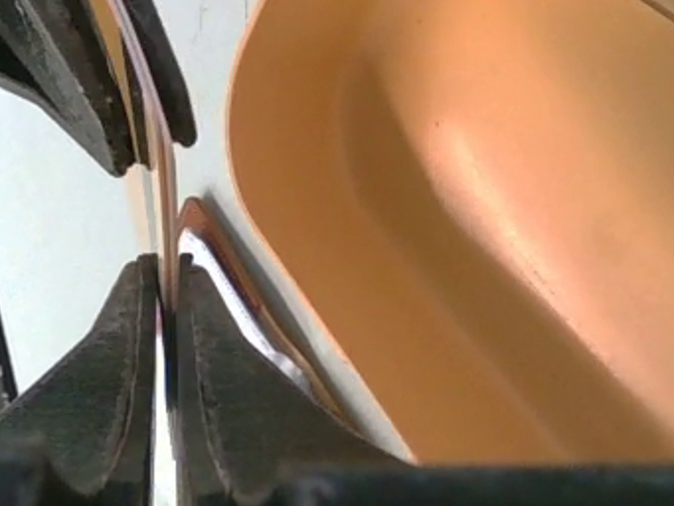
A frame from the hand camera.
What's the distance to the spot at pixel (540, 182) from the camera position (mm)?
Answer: Approximately 213 millimeters.
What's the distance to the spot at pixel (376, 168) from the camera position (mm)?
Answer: Approximately 246 millimeters.
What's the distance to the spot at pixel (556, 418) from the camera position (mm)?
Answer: Approximately 210 millimeters.
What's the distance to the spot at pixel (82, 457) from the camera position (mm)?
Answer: Approximately 69 millimeters.
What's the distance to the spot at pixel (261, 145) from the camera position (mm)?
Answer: Approximately 236 millimeters.
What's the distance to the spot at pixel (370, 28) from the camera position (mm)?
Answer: Approximately 240 millimeters.
